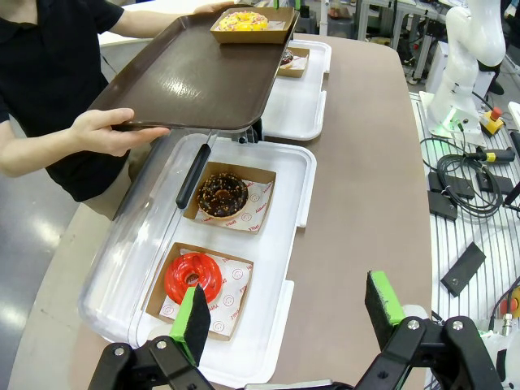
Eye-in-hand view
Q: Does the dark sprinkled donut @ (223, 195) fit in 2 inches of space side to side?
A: no
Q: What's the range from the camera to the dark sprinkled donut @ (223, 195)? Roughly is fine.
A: The depth is 0.53 metres.
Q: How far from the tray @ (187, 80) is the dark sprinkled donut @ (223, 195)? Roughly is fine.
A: Around 0.21 metres, point to point.
